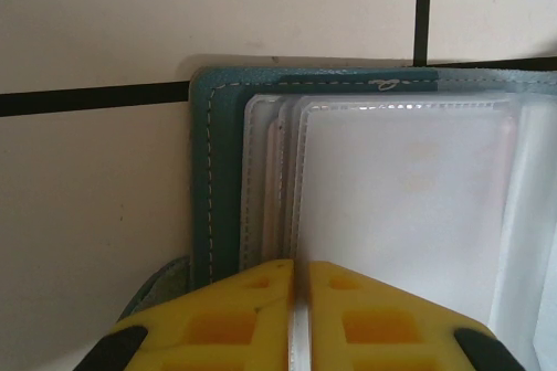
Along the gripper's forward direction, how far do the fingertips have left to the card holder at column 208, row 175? ~0.6 centimetres
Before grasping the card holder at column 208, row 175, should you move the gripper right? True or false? False
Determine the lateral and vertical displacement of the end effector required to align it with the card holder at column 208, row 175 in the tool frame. Left: 1.9 centimetres and up: 2.3 centimetres
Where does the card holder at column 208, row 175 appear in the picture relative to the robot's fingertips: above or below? Above
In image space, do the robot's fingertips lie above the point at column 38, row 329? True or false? True
